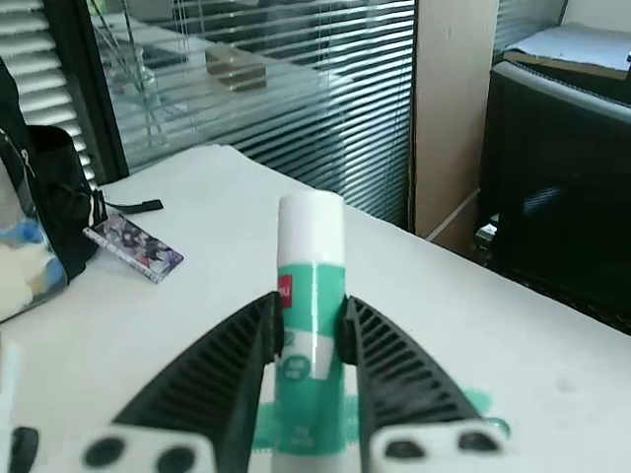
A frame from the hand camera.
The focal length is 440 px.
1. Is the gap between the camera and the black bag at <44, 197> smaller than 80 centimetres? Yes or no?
yes
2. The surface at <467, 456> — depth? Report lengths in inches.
I'd estimate 2.9 inches.
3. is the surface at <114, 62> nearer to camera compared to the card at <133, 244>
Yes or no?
no
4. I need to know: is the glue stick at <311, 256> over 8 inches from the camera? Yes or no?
no
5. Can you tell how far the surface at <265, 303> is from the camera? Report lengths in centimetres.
About 13.3 centimetres.
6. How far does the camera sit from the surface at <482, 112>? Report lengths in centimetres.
I'd say 146.7 centimetres.
